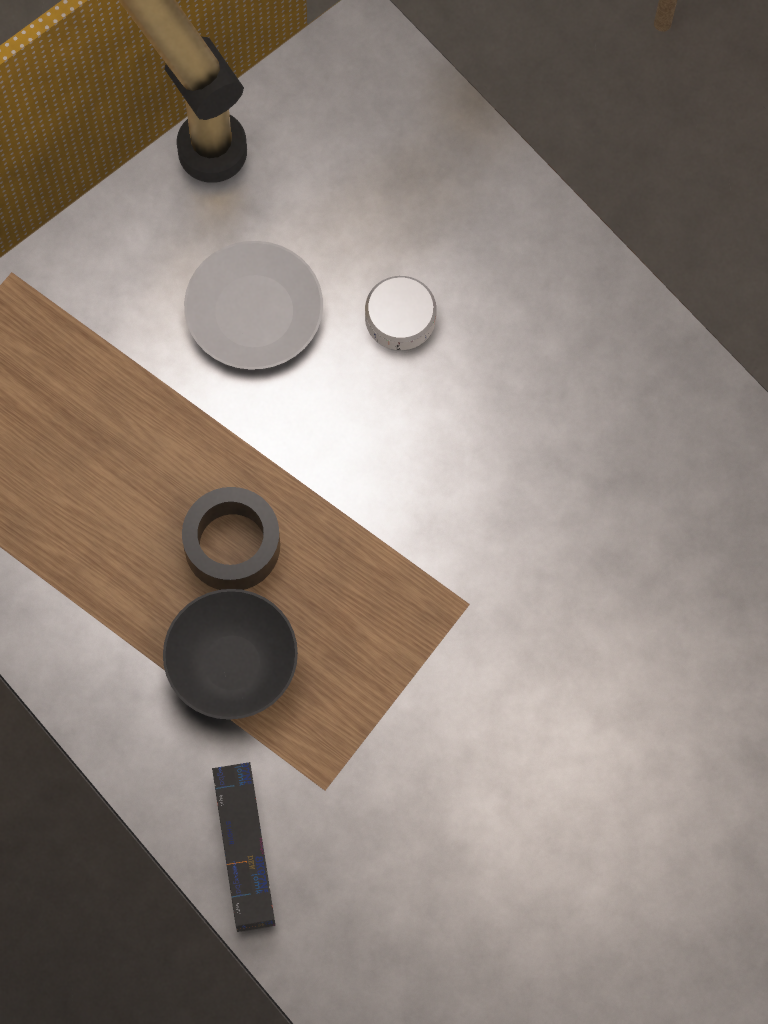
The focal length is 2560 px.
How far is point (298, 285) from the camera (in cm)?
306.0
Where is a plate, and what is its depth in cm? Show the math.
Position in the image: (253, 305)
Edge pixels: (184, 305), (322, 305)
Span in the image = 322 - 184 = 138 px
True span: about 16.4 cm
Depth = focal length * true span / span in the image = 2560 * 16.4 / 138 = 304.2 cm
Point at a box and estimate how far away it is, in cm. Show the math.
Position in the image: (243, 847)
Edge pixels: (230, 765), (256, 928)
Span in the image = sqrt((256 - 230)^2 + (928 - 765)^2) = 165 px
True span: about 18.3 cm
Depth = focal length * true span / span in the image = 2560 * 18.3 / 165 = 283.9 cm
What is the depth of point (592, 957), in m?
2.83
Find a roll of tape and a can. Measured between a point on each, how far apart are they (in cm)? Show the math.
Roll of tape: pixel (223, 507), depth: about 295.3 cm
Can: pixel (400, 313), depth: about 302.5 cm
Offset in the image plane: about 30.8 cm
Depth offset = 302.5 - 295.3 = 7.2 cm
Total distance = sqrt(offset in the image plane^2 + depth offset^2) = sqrt(30.8^2 + 7.2^2) = 31.6 cm
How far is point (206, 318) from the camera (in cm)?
304.8
